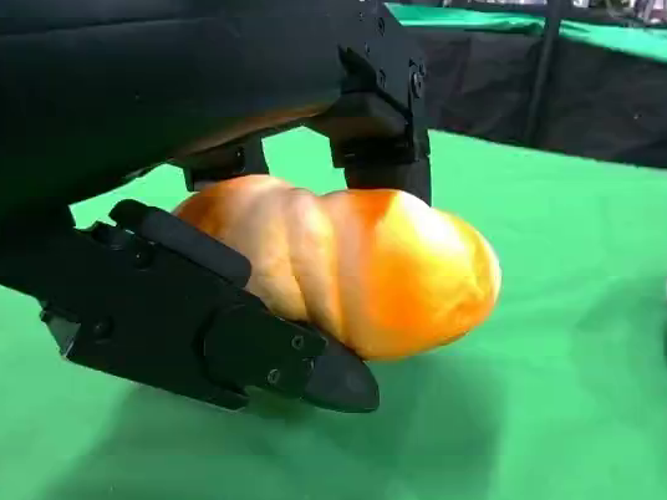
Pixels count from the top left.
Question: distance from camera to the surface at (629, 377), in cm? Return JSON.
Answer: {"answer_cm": 18.5}

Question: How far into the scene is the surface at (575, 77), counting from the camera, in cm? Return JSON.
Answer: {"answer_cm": 84.8}

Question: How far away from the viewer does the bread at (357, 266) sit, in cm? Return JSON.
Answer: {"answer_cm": 11.7}

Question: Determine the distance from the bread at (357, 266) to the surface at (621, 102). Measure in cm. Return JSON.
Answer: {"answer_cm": 89.7}

